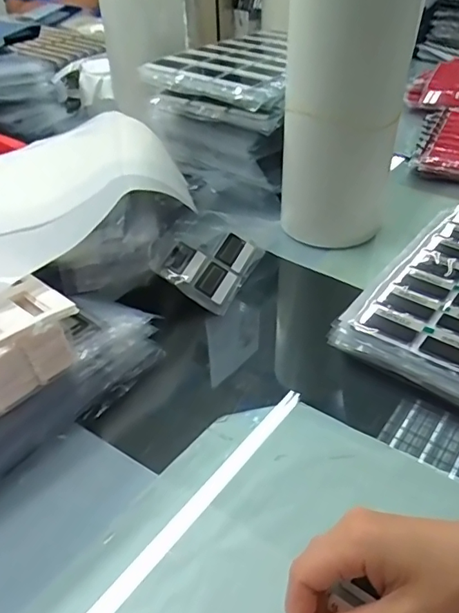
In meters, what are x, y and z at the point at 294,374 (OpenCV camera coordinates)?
(0.098, 0.104, 0.727)

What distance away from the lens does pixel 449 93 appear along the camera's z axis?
99.5 centimetres

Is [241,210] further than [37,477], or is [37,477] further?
[241,210]

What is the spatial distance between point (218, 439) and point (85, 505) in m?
0.111

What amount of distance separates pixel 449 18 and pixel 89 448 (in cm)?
156.9

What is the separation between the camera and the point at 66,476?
14.59 inches

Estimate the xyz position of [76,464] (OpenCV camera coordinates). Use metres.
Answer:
(-0.119, 0.124, 0.379)

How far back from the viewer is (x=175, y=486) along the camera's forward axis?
0.367 meters

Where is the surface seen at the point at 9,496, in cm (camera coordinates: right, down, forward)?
(-16.2, 14.0, 35.8)

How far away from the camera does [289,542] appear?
1.065 ft

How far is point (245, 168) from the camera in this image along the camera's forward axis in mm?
652

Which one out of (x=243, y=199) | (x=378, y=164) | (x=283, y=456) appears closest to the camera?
(x=283, y=456)

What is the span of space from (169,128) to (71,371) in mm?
430

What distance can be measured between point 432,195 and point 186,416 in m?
0.955

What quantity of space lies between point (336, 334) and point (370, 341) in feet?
0.109

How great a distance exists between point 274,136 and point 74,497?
0.457 meters

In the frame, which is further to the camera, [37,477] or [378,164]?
[378,164]

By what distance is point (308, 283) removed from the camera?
1.988 ft

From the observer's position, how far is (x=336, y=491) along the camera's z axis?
1.167 ft

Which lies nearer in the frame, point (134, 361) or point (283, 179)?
point (134, 361)

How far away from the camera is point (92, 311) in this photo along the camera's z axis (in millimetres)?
451

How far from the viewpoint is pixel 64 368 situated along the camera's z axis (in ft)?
1.276

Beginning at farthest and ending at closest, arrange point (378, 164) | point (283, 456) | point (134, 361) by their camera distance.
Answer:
point (378, 164)
point (134, 361)
point (283, 456)
